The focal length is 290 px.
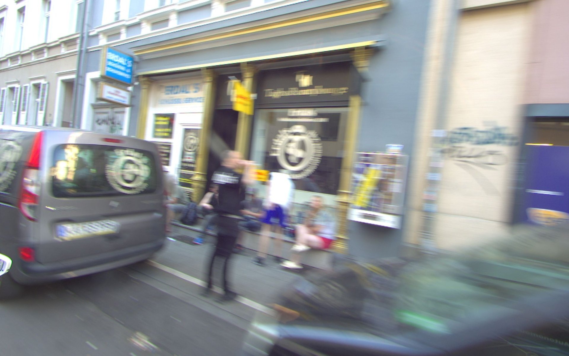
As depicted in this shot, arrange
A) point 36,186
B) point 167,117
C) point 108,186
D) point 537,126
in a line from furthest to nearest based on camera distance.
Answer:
point 167,117 → point 537,126 → point 108,186 → point 36,186

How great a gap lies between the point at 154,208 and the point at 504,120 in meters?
4.69

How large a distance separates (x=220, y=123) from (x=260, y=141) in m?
1.19

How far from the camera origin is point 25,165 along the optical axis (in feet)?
8.74

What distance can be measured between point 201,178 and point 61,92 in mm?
7999

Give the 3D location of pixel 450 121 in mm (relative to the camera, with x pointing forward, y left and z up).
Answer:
(4139, -2333, 879)

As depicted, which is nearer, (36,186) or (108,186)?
(36,186)

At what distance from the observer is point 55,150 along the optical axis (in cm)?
284

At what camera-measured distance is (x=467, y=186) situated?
4002mm

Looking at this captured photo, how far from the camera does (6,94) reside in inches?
518

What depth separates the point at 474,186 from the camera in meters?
3.97

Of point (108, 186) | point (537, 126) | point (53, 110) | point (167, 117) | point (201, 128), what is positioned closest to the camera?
point (108, 186)

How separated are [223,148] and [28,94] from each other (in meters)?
10.4

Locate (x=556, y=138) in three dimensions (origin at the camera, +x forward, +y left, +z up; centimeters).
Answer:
(877, -811, 137)

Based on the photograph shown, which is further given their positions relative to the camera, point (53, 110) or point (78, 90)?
point (53, 110)

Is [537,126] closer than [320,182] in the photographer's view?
Yes

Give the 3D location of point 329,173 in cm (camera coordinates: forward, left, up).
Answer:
(1028, -153, 41)

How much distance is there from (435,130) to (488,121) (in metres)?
0.63

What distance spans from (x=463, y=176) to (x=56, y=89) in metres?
13.0

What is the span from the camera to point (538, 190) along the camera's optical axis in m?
3.64

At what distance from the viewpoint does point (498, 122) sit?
152 inches

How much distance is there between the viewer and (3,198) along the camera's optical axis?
2.75 meters

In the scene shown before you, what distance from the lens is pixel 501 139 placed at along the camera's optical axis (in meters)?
3.81
